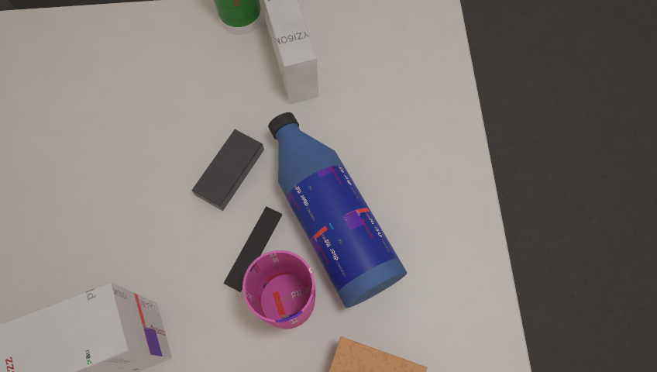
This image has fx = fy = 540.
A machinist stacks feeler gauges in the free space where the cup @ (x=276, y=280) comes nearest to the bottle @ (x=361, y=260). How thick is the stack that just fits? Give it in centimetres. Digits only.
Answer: 1.6
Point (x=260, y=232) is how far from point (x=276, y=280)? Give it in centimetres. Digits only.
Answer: 5.2
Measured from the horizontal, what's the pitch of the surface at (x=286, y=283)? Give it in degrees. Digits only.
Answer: 0
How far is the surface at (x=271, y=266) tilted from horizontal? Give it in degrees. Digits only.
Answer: 88
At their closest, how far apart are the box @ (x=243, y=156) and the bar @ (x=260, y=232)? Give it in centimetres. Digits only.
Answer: 3.8
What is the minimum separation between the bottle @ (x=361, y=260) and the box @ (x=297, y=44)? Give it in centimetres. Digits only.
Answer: 3.2
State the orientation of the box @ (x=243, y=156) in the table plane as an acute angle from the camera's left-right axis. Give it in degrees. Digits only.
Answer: 60
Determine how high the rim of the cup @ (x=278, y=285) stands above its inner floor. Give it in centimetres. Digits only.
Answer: 8.3
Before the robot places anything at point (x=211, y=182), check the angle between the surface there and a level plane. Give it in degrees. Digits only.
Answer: 0
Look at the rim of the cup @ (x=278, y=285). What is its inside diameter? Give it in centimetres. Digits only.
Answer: 5.7
